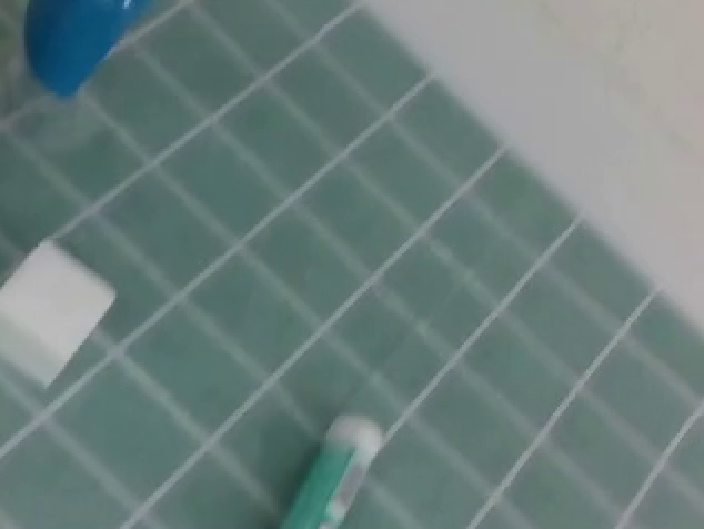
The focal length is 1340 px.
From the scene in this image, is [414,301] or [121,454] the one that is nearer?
[121,454]

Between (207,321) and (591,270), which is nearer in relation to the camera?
(207,321)

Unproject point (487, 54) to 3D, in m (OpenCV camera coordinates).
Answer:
(0.063, -0.099, 0.663)

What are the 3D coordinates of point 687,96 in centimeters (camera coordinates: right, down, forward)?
(14.6, -7.3, 62.3)

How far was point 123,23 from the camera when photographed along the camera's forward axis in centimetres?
49.0

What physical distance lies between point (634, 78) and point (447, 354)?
15.3 centimetres

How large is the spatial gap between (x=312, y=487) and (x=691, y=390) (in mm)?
238

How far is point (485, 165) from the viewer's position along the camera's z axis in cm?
66.6

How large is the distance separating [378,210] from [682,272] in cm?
15.8

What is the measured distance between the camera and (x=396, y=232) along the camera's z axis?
612mm

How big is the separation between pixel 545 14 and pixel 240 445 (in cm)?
25.8

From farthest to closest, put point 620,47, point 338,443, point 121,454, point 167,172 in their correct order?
1. point 620,47
2. point 167,172
3. point 338,443
4. point 121,454

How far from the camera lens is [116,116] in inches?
22.21

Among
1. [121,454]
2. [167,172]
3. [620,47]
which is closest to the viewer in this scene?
[121,454]

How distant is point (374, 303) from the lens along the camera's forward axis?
583mm

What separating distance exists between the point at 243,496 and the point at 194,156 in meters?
0.16

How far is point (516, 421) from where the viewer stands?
23.19 inches

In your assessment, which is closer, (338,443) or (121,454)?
(121,454)

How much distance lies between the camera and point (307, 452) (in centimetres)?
52.1

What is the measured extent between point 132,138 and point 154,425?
0.13m

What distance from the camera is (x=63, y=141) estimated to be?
54.2 cm

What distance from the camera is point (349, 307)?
0.57 meters

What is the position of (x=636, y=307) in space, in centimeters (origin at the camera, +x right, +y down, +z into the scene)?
(13.5, 2.2, 66.6)
